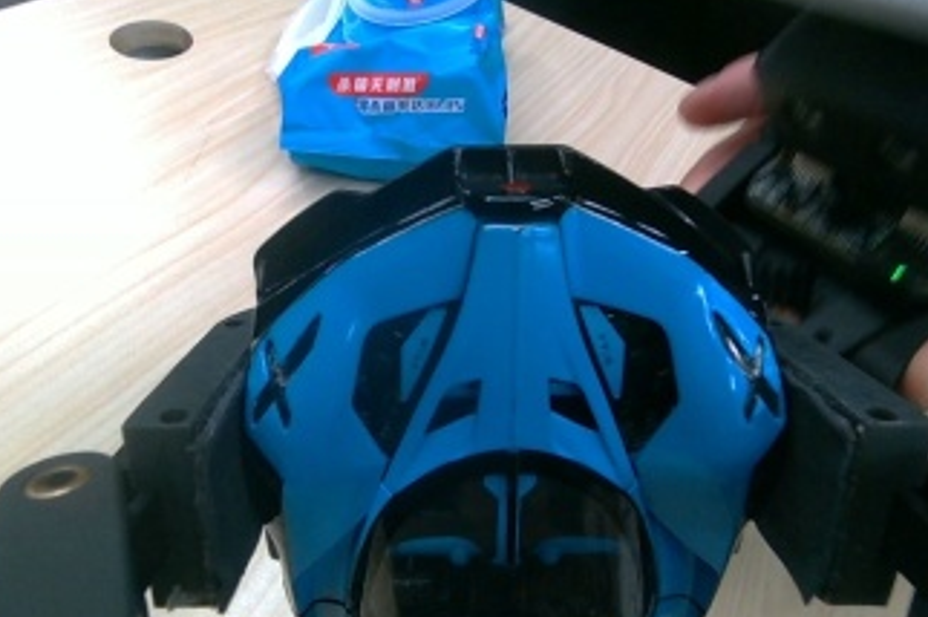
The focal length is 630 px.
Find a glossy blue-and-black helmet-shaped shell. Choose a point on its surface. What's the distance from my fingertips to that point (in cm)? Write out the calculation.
Where the fingertips would meet: pixel (489, 344), depth: about 11.4 cm
Glossy blue-and-black helmet-shaped shell: pixel (514, 387), depth: about 6.7 cm
Forward = object depth - fingertip depth = 6.7 - 11.4 = -4.7 cm
Right of the fingertips: about -0.1 cm
Down from the fingertips: about 0.2 cm
Distance = sqrt(forward^2 + right^2 + down^2) = sqrt((-4.7)^2 + (-0.1)^2 + 0.2^2) = 4.7 cm
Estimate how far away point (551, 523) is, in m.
0.07
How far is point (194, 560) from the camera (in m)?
0.07
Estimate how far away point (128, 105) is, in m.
0.35
